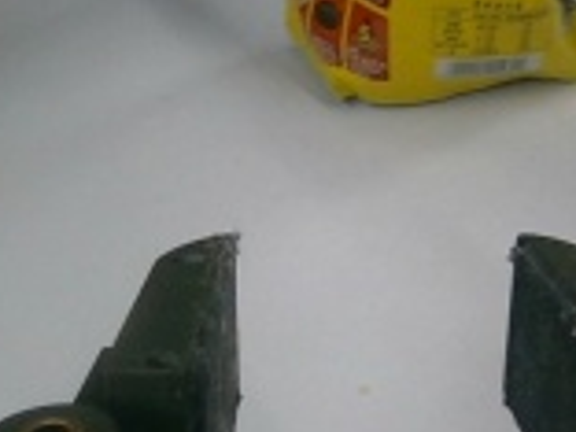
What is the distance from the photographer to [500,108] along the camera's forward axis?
0.281 m

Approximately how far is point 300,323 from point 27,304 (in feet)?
0.316

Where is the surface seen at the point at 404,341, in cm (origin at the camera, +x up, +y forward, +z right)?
(-3.7, 23.3, 3.4)

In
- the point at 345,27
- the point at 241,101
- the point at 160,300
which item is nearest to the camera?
the point at 160,300

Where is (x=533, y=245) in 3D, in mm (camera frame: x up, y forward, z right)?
(-4, 103, 32)

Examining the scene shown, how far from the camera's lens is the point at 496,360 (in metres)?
0.222

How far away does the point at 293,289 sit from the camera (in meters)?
0.252

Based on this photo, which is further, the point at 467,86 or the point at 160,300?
the point at 467,86

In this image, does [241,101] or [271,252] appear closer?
[271,252]

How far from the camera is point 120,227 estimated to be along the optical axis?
11.24 inches

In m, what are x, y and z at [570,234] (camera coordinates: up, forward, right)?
(-0.006, 0.243, 0.086)

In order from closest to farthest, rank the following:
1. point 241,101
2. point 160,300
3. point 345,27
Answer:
point 160,300
point 345,27
point 241,101

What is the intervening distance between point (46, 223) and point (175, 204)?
0.162ft

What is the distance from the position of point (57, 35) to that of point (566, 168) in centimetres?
22.8

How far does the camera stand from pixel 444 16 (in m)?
0.247

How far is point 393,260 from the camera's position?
0.825 ft

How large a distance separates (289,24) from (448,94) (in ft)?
0.230

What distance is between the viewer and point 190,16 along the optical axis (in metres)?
0.351

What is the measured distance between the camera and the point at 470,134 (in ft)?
0.905

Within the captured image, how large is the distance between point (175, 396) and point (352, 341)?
0.547 ft

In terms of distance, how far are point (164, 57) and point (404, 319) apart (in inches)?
6.41

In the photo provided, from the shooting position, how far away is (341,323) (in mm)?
242

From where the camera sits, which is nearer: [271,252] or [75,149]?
[271,252]
